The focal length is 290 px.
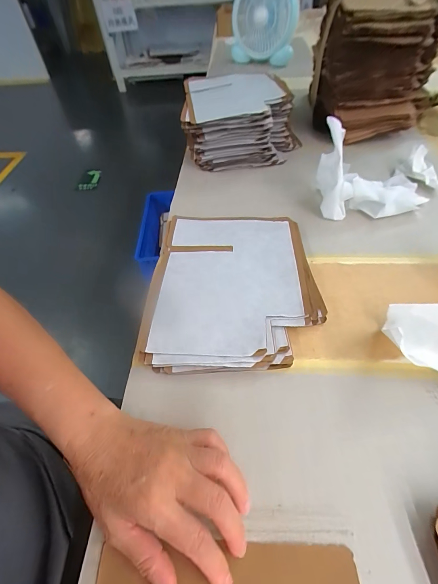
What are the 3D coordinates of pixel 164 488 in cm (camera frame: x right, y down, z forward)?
(-3.9, 14.2, 21.2)

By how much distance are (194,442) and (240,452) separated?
0.051 metres

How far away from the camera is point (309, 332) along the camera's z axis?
0.354 meters

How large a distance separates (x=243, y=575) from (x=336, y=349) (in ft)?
0.729

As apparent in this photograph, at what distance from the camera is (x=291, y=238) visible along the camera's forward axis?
0.432 metres

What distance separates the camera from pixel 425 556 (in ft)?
0.735

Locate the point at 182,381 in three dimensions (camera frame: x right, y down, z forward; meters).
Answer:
(-0.041, 0.098, 0.321)

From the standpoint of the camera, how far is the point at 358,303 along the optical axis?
0.377 metres

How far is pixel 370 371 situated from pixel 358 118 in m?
0.546

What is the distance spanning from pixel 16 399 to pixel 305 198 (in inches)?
20.07

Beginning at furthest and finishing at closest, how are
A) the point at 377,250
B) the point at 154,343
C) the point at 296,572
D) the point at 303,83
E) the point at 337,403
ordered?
1. the point at 303,83
2. the point at 377,250
3. the point at 154,343
4. the point at 337,403
5. the point at 296,572

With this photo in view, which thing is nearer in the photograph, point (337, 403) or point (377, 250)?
point (337, 403)

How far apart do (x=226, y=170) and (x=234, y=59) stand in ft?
2.232

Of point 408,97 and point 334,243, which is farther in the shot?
point 408,97

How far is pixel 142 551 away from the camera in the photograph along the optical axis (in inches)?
8.46

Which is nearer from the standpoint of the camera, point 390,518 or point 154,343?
point 390,518

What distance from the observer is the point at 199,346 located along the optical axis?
328 mm

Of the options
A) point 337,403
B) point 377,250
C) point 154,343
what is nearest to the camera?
point 337,403

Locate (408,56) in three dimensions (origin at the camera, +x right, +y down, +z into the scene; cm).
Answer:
(34.5, -42.8, 53.4)

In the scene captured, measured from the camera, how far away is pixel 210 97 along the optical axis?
65.5 centimetres

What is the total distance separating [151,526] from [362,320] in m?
0.303

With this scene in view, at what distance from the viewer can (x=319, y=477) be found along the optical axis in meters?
0.259

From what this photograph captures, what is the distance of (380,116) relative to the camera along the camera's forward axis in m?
0.608
